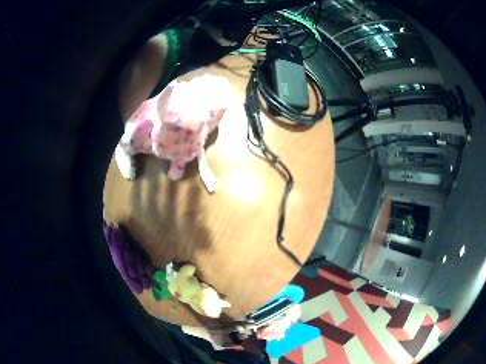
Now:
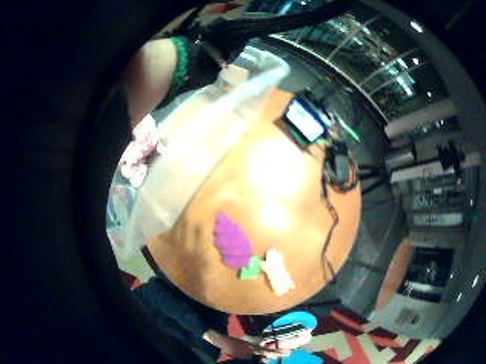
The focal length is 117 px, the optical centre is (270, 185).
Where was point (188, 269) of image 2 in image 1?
out of view
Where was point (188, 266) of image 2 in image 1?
out of view
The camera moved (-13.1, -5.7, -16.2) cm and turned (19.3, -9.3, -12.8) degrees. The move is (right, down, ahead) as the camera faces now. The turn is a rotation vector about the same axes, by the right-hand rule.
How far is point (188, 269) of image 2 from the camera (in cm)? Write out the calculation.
Same point in image 1: out of view, so can't triangulate
Depth by eye: about 19.9 cm
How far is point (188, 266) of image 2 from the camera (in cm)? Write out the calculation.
Same point in image 1: out of view, so can't triangulate
Depth by eye: about 20.1 cm
